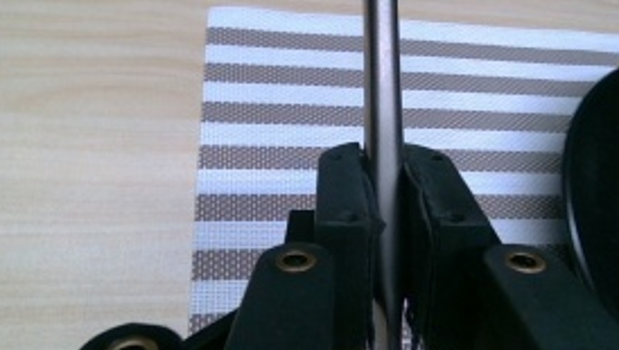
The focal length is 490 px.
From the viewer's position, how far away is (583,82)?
0.792ft

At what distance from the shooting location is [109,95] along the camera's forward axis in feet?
0.685

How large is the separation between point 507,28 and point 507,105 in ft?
0.185

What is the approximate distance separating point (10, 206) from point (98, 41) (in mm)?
84

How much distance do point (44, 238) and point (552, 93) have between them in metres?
0.229

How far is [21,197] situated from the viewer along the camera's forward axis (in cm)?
18.2

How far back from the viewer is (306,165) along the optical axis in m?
0.199

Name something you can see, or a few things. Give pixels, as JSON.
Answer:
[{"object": "thin metal utensil handle", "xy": [380, 62]}]

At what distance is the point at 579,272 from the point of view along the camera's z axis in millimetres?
157

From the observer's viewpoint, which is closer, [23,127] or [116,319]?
[116,319]

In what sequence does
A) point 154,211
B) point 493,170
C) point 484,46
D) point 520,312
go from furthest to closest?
1. point 484,46
2. point 493,170
3. point 154,211
4. point 520,312

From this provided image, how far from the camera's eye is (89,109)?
0.204m

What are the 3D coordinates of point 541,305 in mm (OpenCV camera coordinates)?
(30, 17, 61)

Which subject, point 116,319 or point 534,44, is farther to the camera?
point 534,44

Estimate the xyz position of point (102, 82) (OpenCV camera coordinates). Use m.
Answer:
(-0.087, -0.039, 0.212)

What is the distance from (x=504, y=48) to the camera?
24.8 centimetres

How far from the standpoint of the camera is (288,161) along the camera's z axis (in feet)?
0.655

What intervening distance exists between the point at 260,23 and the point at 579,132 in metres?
0.152
